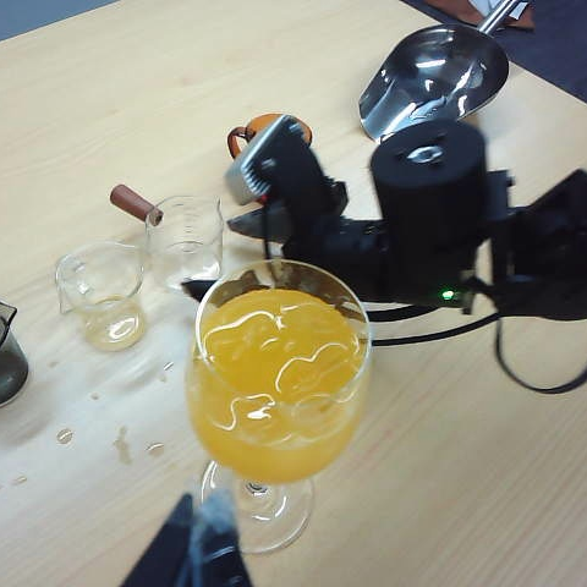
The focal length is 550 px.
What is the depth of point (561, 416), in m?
0.407
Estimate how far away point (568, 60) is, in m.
2.216
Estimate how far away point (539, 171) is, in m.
0.565
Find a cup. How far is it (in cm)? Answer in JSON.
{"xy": [99, 275], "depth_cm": 46.3}
